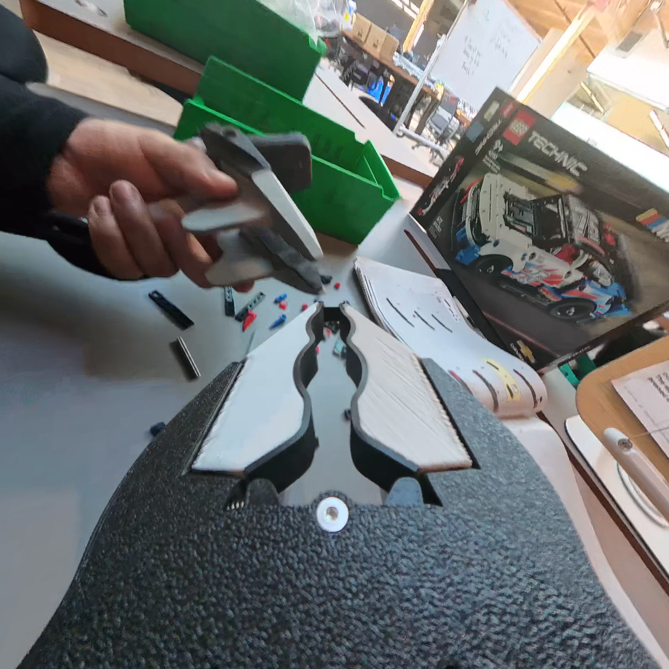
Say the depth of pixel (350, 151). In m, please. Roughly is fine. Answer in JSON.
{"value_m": 0.53}
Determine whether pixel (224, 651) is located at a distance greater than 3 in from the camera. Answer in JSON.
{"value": false}
